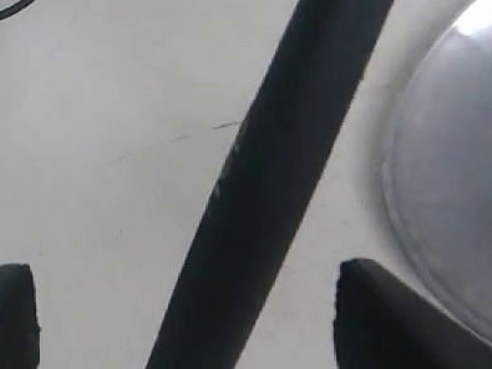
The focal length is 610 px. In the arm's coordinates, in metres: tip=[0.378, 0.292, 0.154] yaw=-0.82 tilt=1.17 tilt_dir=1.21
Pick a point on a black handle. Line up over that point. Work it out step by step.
Black handle: pixel (282, 198)
Where the gripper would land: (222, 318)
Error right in the image ≈ 0.021 m
Error up in the image ≈ 0.019 m
Image right, in the arm's axes = (cos(yaw), sin(yaw)) = (cos(-0.82), sin(-0.82)) = (0.682, -0.731)
Image up, in the arm's axes = (-sin(yaw), cos(yaw)) = (0.731, 0.682)
Move = error right × image right + error up × image up = 0.021 × (0.682, -0.731) + 0.019 × (0.731, 0.682) = (0.028, -0.002) m
New position = tip + move = (0.378, 0.292) + (0.028, -0.002) = (0.406, 0.290) m
Distance to move = √(0.028² + (-0.002)²) = 0.028 m
Lined up to begin with (within 0.02 m)? 0.028 ≥ 0.02, so no
